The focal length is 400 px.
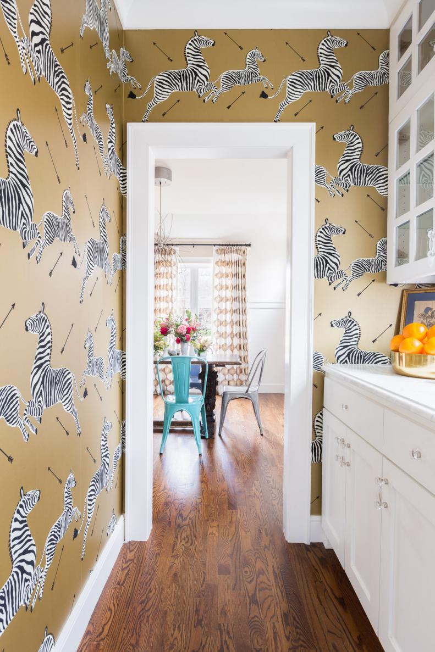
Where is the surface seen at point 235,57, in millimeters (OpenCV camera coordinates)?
(93, -1420, 2123)

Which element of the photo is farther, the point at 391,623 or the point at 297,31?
the point at 297,31

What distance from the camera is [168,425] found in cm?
357

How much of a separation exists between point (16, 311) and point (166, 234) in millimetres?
5506

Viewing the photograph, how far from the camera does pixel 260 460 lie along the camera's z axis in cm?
336

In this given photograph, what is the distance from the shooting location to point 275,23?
2100 mm

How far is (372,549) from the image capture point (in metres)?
1.38

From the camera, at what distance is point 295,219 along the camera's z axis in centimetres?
211

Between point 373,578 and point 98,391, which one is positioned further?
point 98,391

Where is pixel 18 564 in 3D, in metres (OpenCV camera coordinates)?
(-0.50, 0.60, 1.01)

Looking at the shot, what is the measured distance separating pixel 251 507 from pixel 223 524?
0.27 m

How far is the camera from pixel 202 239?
20.7 feet

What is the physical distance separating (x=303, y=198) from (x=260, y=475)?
2.03 m

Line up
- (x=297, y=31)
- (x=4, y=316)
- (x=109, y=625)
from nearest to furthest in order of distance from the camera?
(x=4, y=316), (x=109, y=625), (x=297, y=31)

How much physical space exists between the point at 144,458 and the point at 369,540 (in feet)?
3.83

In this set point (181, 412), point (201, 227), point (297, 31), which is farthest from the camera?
point (201, 227)

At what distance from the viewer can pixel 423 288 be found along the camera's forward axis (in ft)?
6.67

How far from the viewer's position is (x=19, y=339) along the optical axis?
101cm

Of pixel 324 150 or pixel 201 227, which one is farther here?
pixel 201 227

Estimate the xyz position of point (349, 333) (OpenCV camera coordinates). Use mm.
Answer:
(704, 41, 2139)

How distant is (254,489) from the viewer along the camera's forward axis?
9.14 ft

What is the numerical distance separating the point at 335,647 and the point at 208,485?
1.49 meters

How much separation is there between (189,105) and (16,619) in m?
2.24
